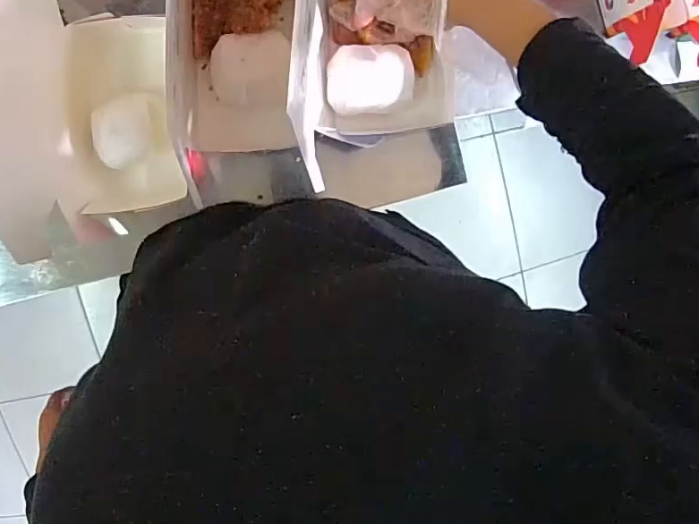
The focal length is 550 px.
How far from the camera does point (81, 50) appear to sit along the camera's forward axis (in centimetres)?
47.5

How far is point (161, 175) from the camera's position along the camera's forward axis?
545mm

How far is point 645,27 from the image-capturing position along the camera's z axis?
1.849 feet

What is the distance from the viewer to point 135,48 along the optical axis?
49.1 centimetres
